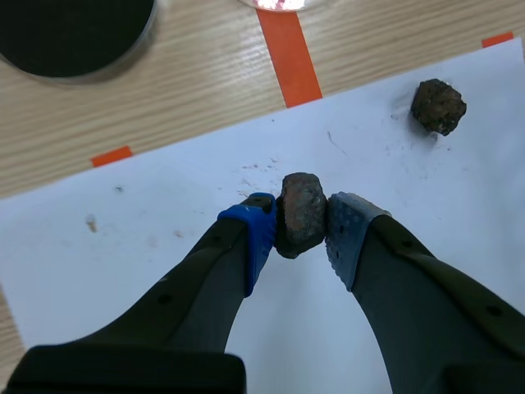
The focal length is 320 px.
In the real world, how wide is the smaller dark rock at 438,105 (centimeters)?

About 2.6 cm

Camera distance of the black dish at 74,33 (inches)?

About 5.8 in

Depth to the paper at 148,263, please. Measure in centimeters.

About 16.1 cm

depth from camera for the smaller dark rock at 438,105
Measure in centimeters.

About 15.8 cm

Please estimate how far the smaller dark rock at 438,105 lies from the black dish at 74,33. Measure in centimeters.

About 17.7 cm

